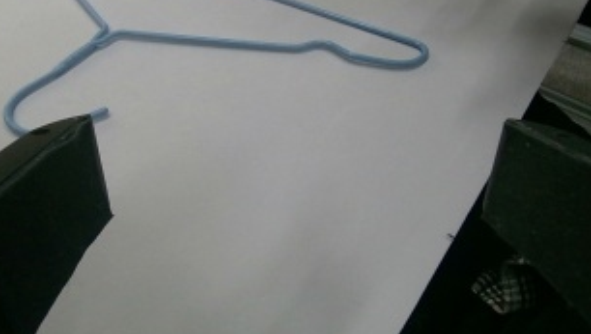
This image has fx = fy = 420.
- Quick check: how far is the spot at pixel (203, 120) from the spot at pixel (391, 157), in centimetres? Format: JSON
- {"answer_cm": 10.9}
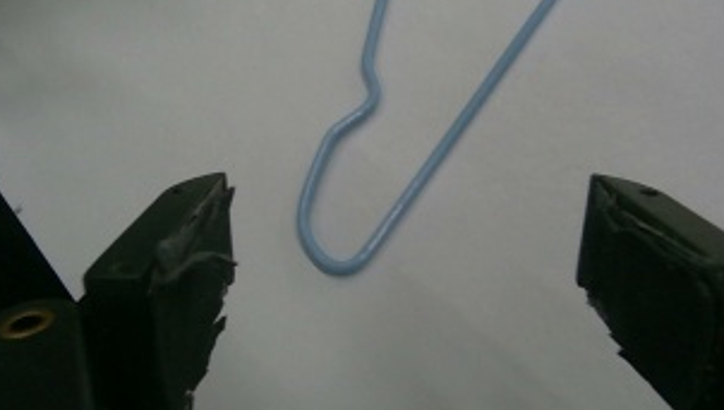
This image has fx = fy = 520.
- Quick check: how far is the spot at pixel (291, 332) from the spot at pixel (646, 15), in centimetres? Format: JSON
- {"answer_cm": 18.2}
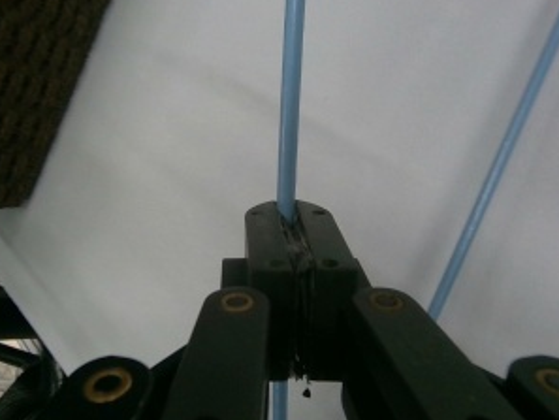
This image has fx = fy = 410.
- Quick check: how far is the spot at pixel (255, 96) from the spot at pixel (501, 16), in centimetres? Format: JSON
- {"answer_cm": 11.0}
